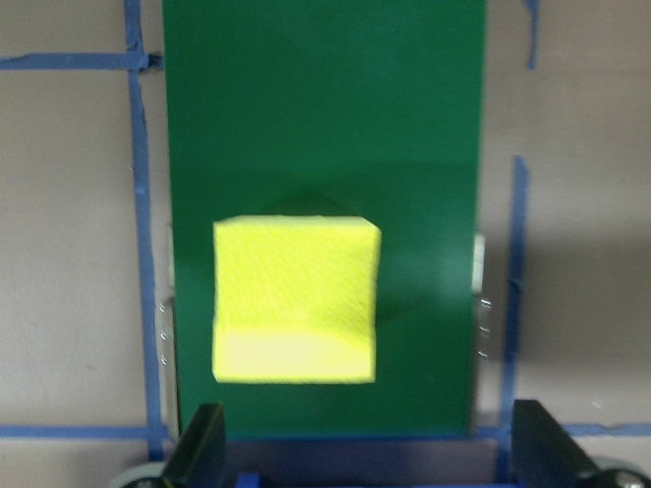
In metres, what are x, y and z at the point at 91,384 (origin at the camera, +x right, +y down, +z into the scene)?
(-0.157, 0.092, 0.308)

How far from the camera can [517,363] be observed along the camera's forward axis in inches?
12.00

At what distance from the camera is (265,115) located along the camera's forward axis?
0.23 meters

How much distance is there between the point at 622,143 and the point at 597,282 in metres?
0.09

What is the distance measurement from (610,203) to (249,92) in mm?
225

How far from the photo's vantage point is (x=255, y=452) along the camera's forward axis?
315 millimetres

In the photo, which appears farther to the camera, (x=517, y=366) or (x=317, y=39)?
(x=517, y=366)

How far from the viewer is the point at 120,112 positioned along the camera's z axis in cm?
28.3

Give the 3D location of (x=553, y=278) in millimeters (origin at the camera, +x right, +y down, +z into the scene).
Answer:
(141, 21, 296)

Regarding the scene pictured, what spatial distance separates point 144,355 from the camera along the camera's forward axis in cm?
30.5

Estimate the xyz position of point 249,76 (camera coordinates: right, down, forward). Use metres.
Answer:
(-0.038, -0.080, 0.223)

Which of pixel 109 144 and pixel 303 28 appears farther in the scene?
pixel 109 144

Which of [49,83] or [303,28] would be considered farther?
[49,83]

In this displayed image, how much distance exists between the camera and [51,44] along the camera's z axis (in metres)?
0.28

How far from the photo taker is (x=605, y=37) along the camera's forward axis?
0.27m

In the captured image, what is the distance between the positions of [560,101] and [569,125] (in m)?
0.01

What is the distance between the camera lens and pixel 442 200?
22.7 cm

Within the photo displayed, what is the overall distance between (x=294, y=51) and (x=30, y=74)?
175 millimetres

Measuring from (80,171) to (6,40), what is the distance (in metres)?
0.09

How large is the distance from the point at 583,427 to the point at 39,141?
1.287 feet

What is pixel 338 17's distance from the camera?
220 mm
